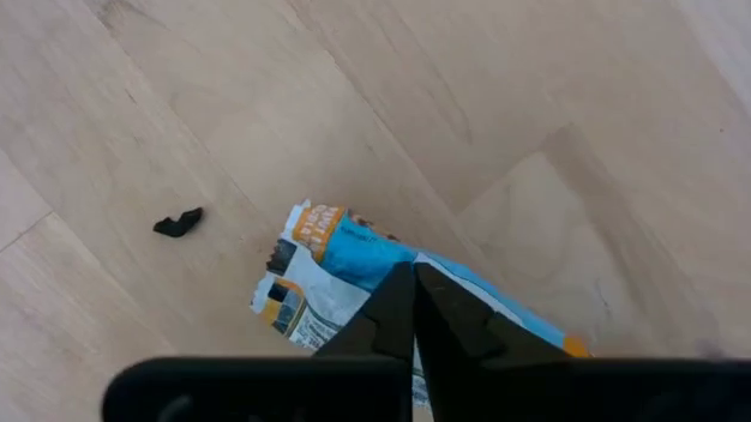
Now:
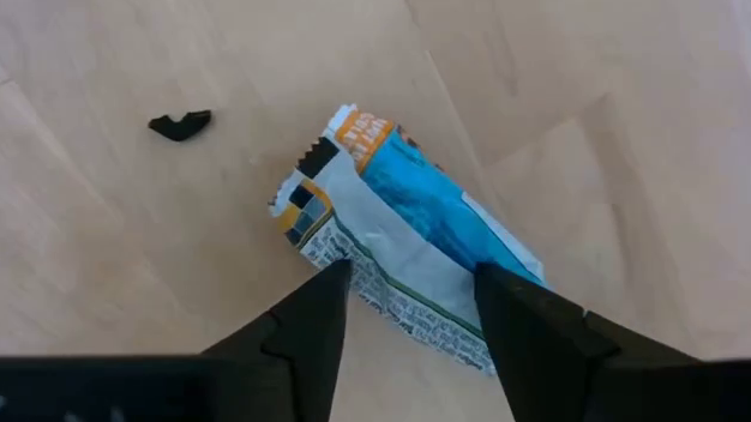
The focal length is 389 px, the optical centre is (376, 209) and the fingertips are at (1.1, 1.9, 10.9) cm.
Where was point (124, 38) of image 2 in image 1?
[128, 162]
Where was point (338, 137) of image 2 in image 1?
[296, 235]
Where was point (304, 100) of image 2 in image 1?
[277, 184]
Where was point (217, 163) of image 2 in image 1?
[213, 250]
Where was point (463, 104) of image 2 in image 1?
[423, 161]
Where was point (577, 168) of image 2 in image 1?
[551, 197]
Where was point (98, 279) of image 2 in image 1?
[132, 362]
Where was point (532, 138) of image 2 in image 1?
[497, 177]
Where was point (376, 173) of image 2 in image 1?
[332, 259]
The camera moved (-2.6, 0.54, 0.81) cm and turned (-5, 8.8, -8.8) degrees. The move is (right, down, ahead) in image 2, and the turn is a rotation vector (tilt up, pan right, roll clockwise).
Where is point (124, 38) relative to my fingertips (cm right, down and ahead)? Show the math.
In image 1: (128, 162)
Lens distortion: small
With the camera's turn undone = (128, 162) rotated by (5, -8.8, 8.8) degrees = (43, 71)
Disparity in x = 43 - 124 = -81 px
Pixels from centre = 43 - 376 = -333 px
Depth = (focal length · move right - pixels from centre · move ahead) / disparity = (389 · (-2.6) - (-333) · 0.81) / (-81) = (-1011.4 - (-269.73)) / (-81) = -741.67 / (-81) = 9.2 cm
Right of the camera = (x - centre x) · depth / focal length = (124 - 376) · 9.2 / 389 = -6.0 cm
Down from the camera = (y - centre y) · depth / focal length = (38 - 209) · 9.2 / 389 = -4.0 cm
Offset = (right, down, depth) - fingertips = (-6.0, -4.0, 9.2) - (1.1, 1.9, 10.9) = (-7.1, -5.9, -1.7) cm
Between the fingers? no
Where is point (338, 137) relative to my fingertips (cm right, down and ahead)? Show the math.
In image 1: (296, 235)
Lens distortion: small
With the camera's turn undone = (296, 235) rotated by (5, -8.8, 8.8) degrees = (231, 184)
Disparity in x = 231 - 338 = -107 px
Pixels from centre = 231 - 376 = -145 px
Depth = (focal length · move right - pixels from centre · move ahead) / disparity = (389 · (-2.6) - (-145) · 0.81) / (-107) = (-1011.4 - (-117.45)) / (-107) = -893.95 / (-107) = 8.4 cm
Right of the camera = (x - centre x) · depth / focal length = (338 - 376) · 8.4 / 389 = -0.8 cm
Down from the camera = (y - centre y) · depth / focal length = (137 - 209) · 8.4 / 389 = -1.6 cm
Offset = (right, down, depth) - fingertips = (-0.8, -1.6, 8.4) - (1.1, 1.9, 10.9) = (-1.9, -3.5, -2.5) cm
Between the fingers? no
